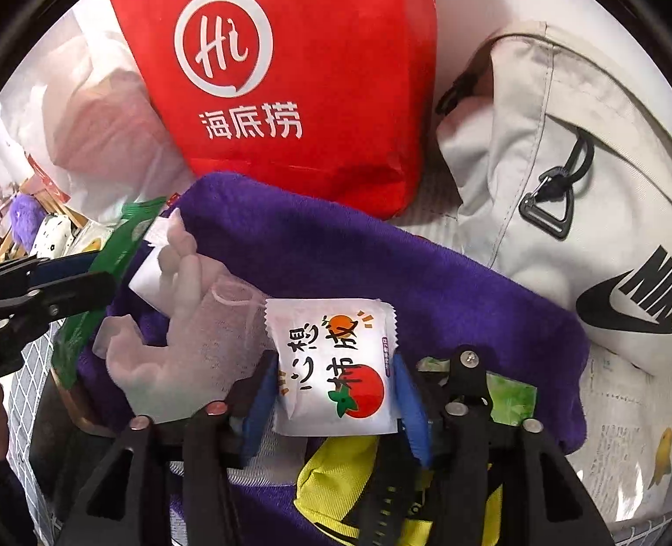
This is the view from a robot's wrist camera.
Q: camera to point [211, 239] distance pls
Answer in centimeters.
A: I'd say 21.9 cm.
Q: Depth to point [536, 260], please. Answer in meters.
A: It's about 0.126 m away.
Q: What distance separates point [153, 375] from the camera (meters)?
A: Maybe 0.091 m.
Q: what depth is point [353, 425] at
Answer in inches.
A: Point [353, 425] sits about 3.9 in away.
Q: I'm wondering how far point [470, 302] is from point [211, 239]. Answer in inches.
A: Somewhere around 8.2 in.
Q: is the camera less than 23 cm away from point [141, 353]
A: yes
